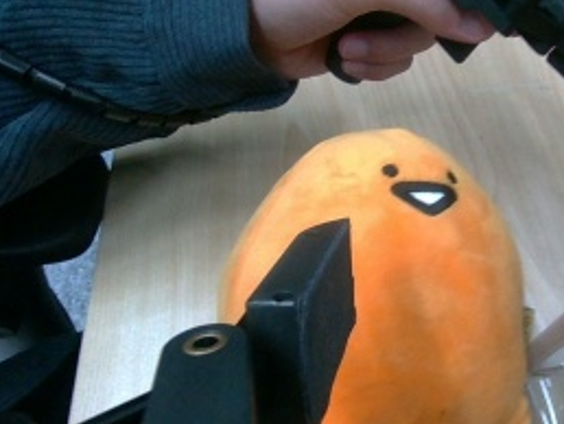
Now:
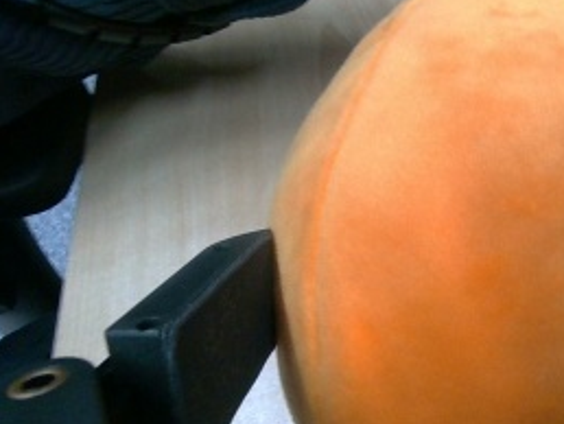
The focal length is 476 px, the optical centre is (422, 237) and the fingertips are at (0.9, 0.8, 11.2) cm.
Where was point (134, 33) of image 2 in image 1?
[162, 120]
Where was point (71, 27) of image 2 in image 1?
[119, 117]
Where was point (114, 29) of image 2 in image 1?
[149, 118]
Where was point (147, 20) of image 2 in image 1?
[172, 113]
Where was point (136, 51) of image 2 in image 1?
[159, 131]
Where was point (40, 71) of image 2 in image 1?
[91, 142]
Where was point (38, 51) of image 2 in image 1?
[93, 131]
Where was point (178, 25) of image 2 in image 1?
[193, 114]
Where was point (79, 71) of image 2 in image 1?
[118, 142]
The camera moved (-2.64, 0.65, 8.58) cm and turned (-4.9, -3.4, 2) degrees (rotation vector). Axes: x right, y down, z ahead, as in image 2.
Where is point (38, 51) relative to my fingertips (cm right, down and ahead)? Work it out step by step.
In image 1: (93, 131)
Lens distortion: small
Corrected for the turn = (93, 131) rotated by (4.9, 3.4, -2) degrees = (123, 103)
Shift in x = 123 - 38 = 85 px
Pixels from centre = 123 - 422 = -299 px
Depth = (focal length × move right - pixels from centre × move ahead) / shift = (476 × (-2.64) - (-299) × 8.58) / 85 = (-1256.64 - (-2565.42)) / 85 = 1308.78 / 85 = 15.4 cm
Right of the camera ≈ -12.6 cm
Down from the camera ≈ -6.1 cm
From the fingertips = (right, down, depth) - fingertips = (-12.6, -6.1, 15.4) - (0.9, 0.8, 11.2) = (-13.5, -6.9, 4.2) cm
Between the fingers? no
